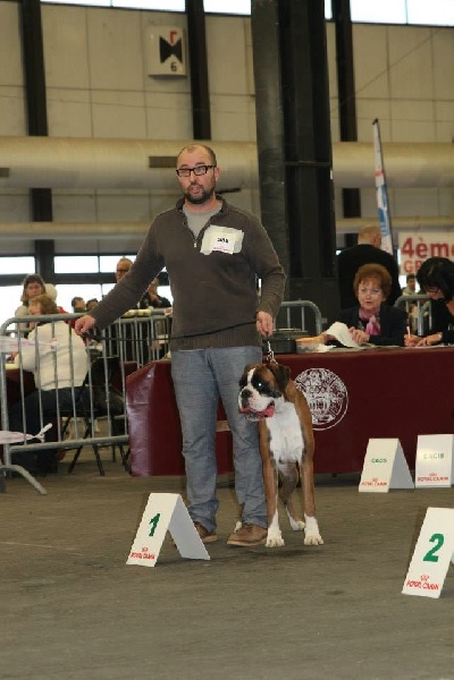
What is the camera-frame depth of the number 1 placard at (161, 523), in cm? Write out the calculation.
Opposite edges: (126, 558), (210, 558)
Physical size across the line of sight ≈ 32.6 cm
Size in pixels = 210 - 126 = 84 px
Focal length ≈ 2050 px
Depth = focal length × physical size / size in pixels = 2050 × 32.6 / 84 = 795.6 cm
